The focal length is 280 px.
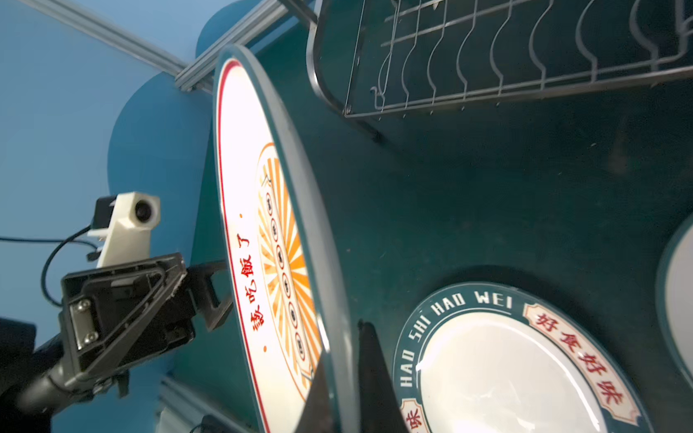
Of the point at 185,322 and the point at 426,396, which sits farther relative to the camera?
the point at 426,396

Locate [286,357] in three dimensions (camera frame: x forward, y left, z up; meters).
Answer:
(0.180, 0.037, -0.079)

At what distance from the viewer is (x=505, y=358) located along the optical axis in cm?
27.7

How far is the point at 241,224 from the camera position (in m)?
0.204

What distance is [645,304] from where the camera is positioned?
0.752 feet

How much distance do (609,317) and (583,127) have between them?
0.156 m

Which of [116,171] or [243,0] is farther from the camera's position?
[116,171]

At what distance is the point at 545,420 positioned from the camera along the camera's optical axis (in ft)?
0.838

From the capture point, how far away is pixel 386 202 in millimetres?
381

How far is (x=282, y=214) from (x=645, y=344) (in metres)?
0.287

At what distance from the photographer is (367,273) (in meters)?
0.387

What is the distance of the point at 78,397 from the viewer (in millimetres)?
232

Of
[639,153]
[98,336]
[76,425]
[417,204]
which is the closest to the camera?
[98,336]

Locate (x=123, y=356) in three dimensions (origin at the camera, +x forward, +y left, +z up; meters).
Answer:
(0.212, 0.164, -0.095)

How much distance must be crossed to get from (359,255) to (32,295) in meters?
0.626

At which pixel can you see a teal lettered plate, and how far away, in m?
(507, 377), 0.275 m

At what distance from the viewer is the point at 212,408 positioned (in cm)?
55.7

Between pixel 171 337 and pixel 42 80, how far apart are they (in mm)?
650
